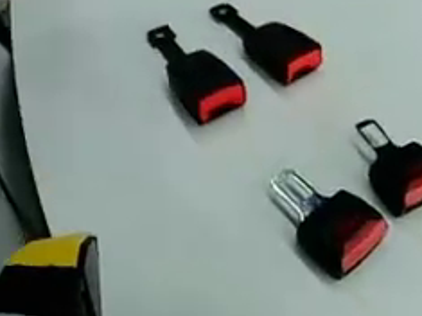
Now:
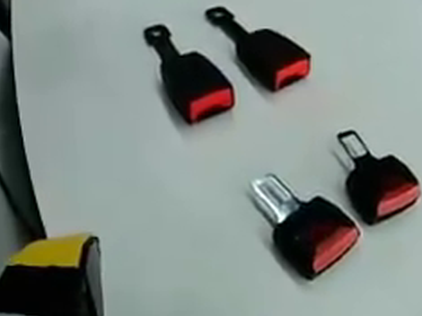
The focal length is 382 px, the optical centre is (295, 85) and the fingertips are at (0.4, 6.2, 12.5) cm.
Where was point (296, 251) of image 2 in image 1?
[322, 249]
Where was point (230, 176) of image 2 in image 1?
[246, 175]
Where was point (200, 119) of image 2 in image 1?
[211, 118]
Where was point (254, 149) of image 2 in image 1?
[269, 146]
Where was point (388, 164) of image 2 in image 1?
[412, 151]
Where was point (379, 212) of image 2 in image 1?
[407, 203]
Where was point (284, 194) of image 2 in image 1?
[305, 191]
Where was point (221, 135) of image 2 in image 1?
[234, 133]
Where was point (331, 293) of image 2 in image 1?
[361, 291]
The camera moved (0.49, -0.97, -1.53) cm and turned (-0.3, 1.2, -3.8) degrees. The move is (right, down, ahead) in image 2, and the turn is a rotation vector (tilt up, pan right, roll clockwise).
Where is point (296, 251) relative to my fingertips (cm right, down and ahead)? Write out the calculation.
Same point in image 1: (322, 249)
Lens distortion: too large to triangulate
Depth ≈ 25.7 cm
Right of the camera ≈ 0.1 cm
Down from the camera ≈ 12.0 cm
Offset = (right, down, depth) − fingertips = (0.1, 12.0, 25.7) − (0.4, 6.2, 12.5) = (-0.3, 5.8, 13.2) cm
Would the fingertips close on that exact spot? no
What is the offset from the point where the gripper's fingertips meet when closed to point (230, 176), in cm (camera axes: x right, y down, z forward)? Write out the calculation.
Same point in image 1: (246, 175)
Lens distortion: small
Corrected for the turn = (246, 175) rotated by (0.3, -1.2, 3.8) degrees = (232, 169)
Shift in y = 169 − 176 = -7 px, too small to triangulate
Depth ≈ 31.6 cm
Right of the camera ≈ -5.5 cm
Down from the camera ≈ 7.8 cm
Offset = (right, down, depth) − fingertips = (-5.5, 7.8, 31.6) − (0.4, 6.2, 12.5) = (-5.9, 1.6, 19.1) cm
Would the fingertips close on that exact spot? no
